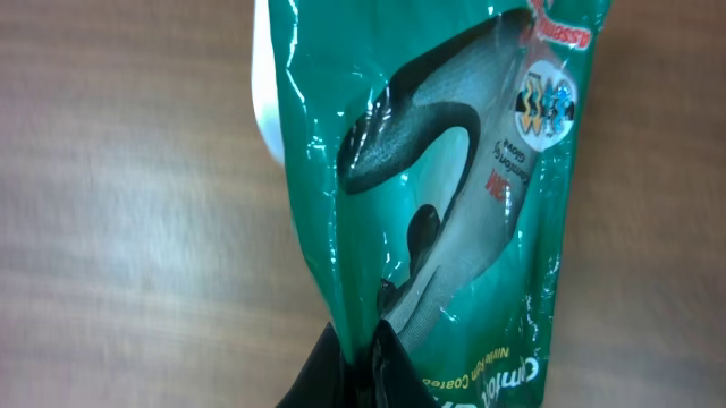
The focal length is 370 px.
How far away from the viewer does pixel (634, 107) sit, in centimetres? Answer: around 20.7 cm
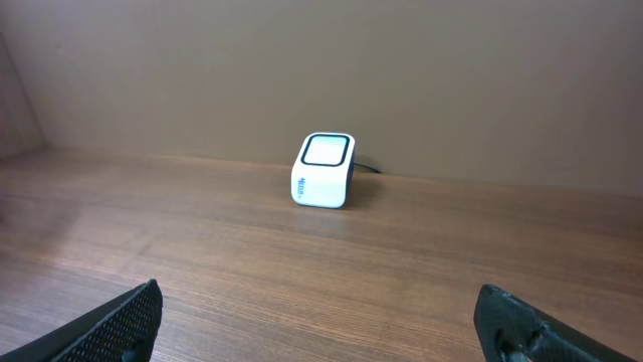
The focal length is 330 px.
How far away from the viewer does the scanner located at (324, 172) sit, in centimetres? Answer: around 51.5 cm
